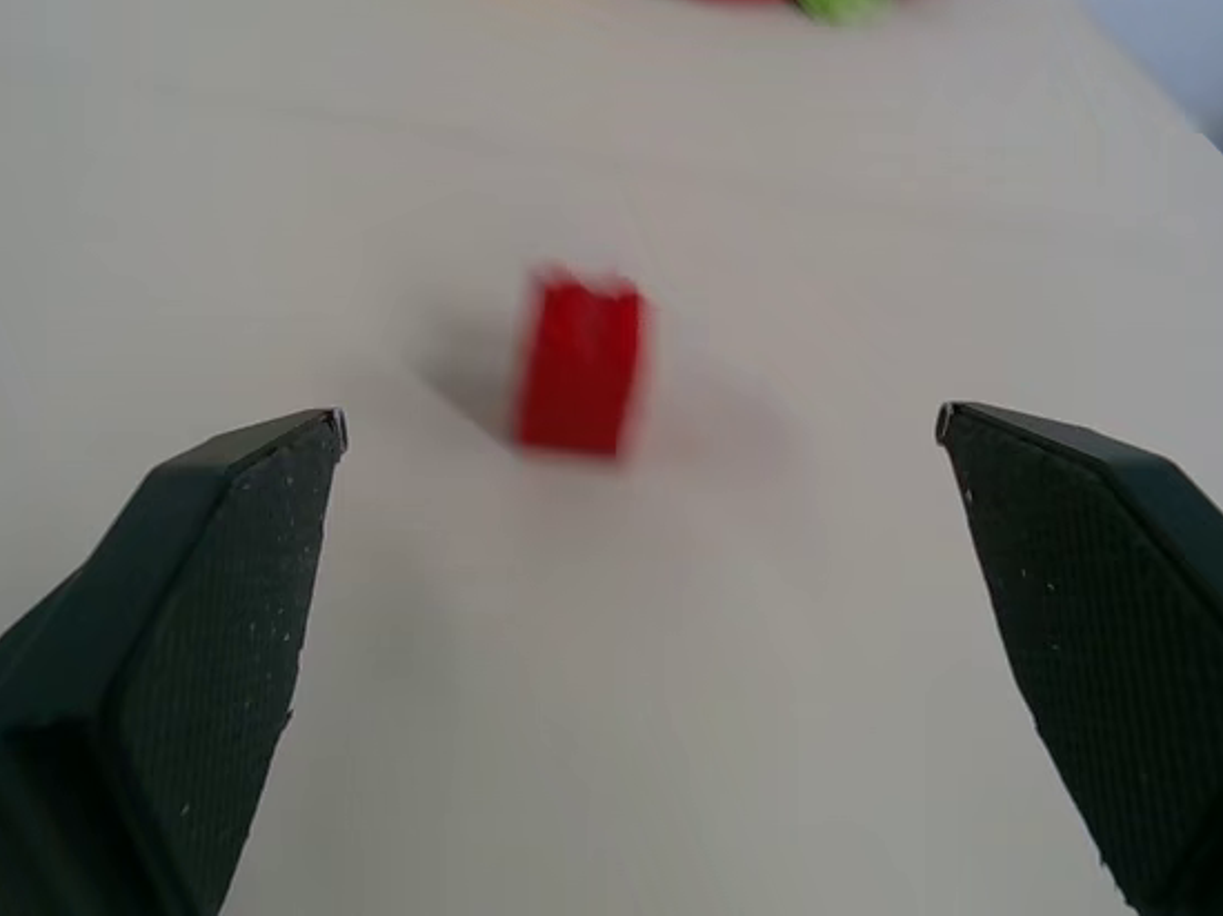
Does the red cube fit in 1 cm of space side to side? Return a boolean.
False

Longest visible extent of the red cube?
~4.4 cm.

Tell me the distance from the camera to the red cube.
~20.9 cm.

